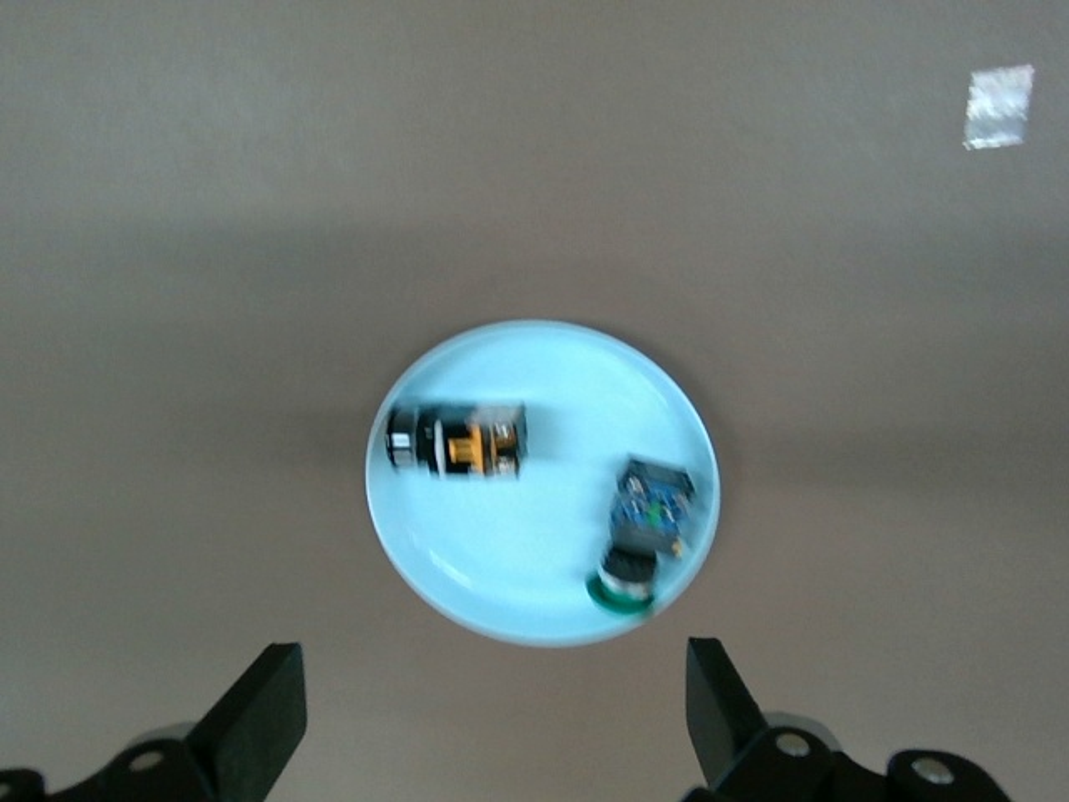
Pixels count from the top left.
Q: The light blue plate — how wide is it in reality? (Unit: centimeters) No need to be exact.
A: 18 centimeters
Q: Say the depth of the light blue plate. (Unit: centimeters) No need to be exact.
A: 37 centimeters
